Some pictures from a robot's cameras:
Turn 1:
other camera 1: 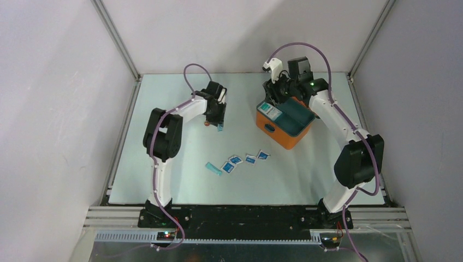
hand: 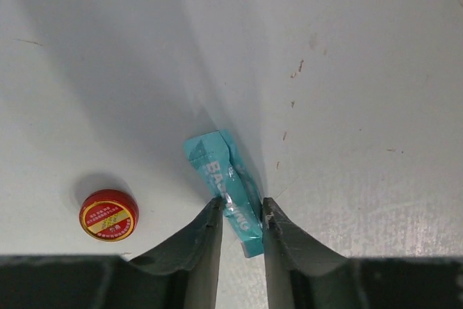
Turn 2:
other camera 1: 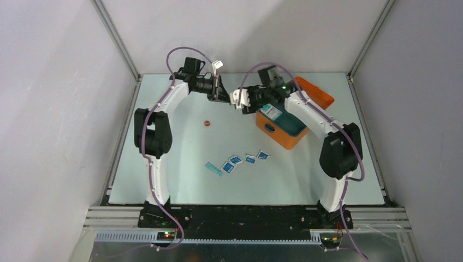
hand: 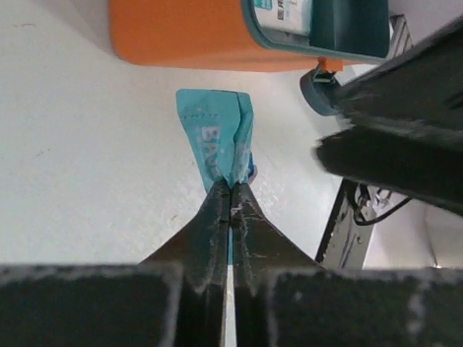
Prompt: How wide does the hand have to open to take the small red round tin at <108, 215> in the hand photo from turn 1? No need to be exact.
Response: 26 mm, roughly.

